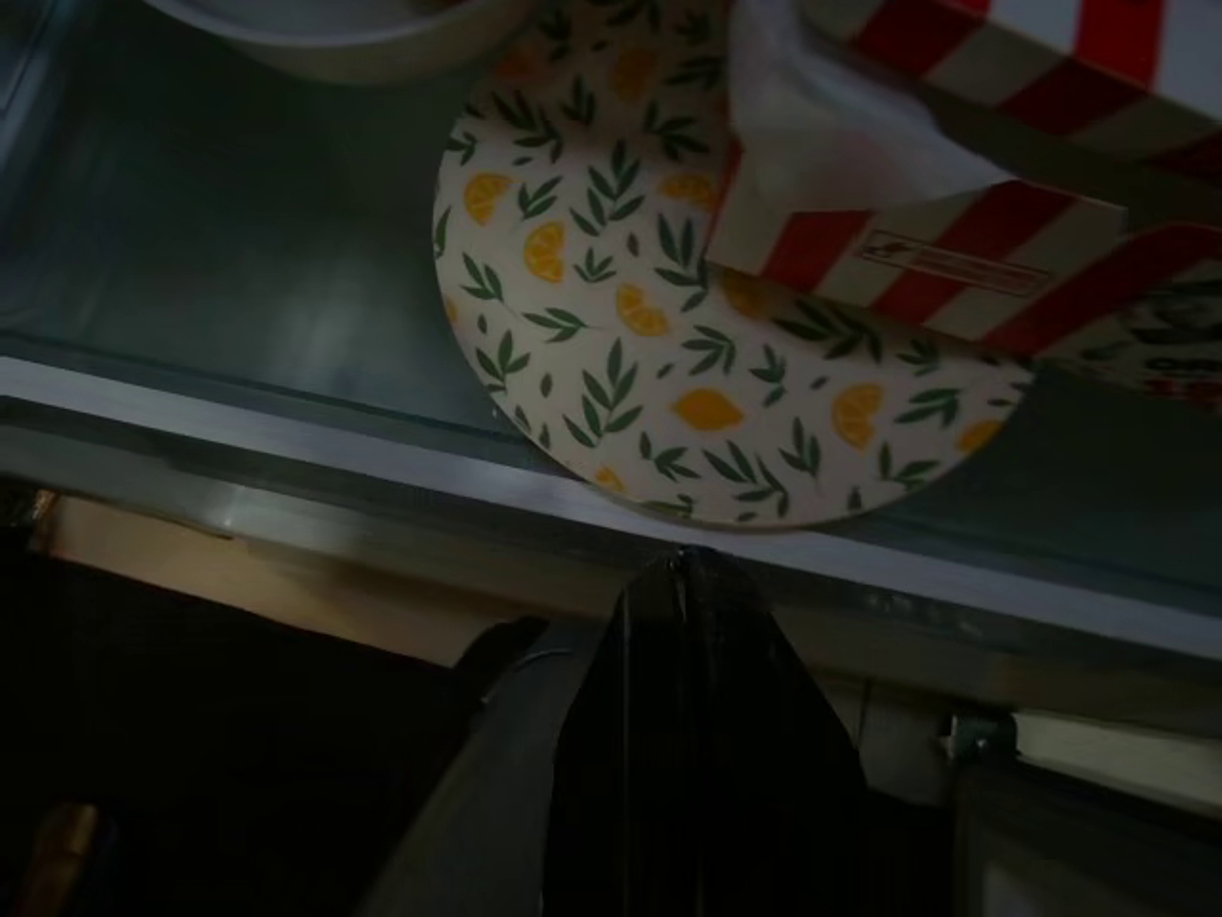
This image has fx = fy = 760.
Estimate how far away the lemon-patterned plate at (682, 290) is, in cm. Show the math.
True span ≈ 14.5 cm
Endpoints: (497, 68), (863, 508)
Span in the image = √((863 − 497)² + (508 − 68)²) = 572 px
Distance from the camera = focal length × true span / span in the image = 760 × 14.5 / 572 = 19.3 cm
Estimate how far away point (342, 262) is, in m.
0.203
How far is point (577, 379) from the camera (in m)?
0.181
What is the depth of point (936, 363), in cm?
17.5
